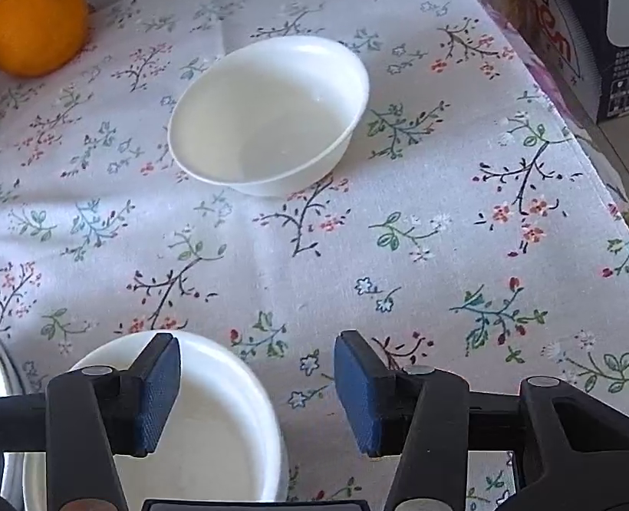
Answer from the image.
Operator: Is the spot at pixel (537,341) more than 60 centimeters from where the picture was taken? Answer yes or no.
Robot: No.
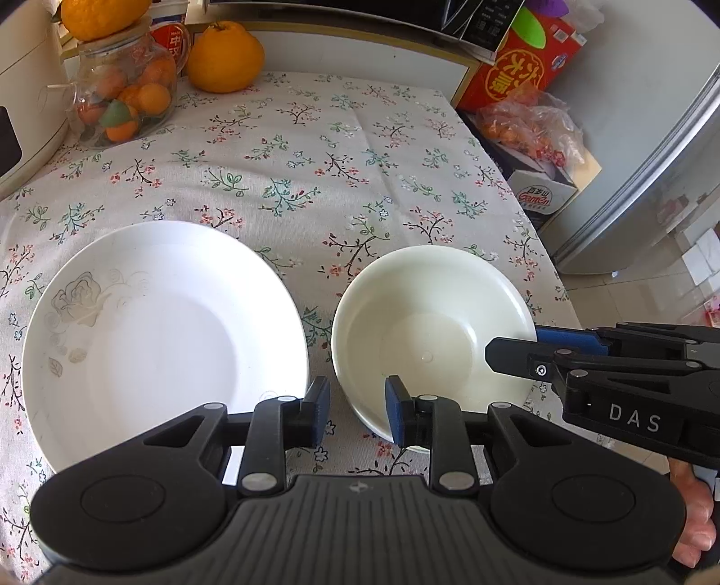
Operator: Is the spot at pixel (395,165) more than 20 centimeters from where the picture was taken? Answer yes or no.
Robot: Yes.
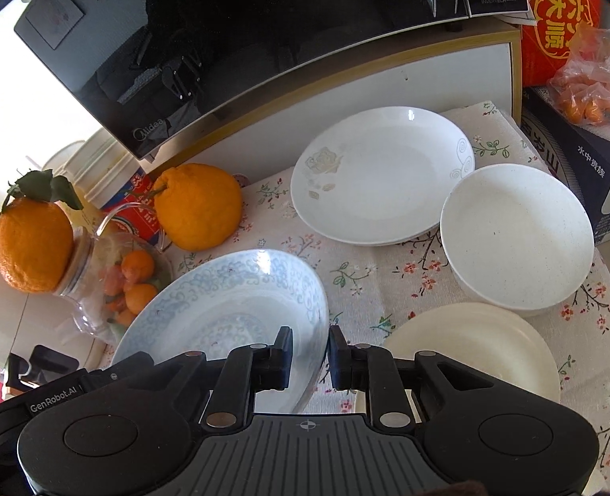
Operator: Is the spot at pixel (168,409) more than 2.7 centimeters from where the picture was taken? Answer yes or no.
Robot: Yes.
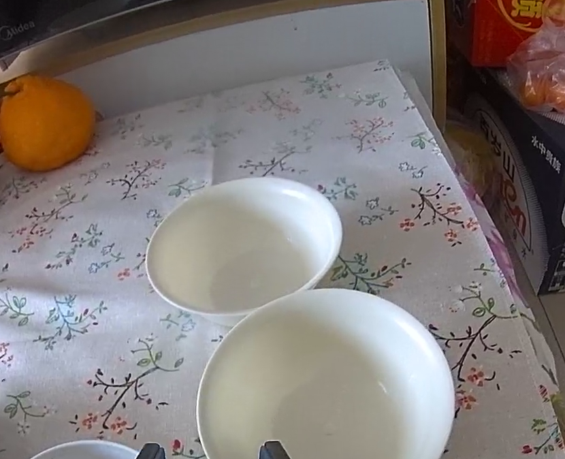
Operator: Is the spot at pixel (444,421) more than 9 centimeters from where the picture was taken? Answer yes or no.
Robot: Yes.
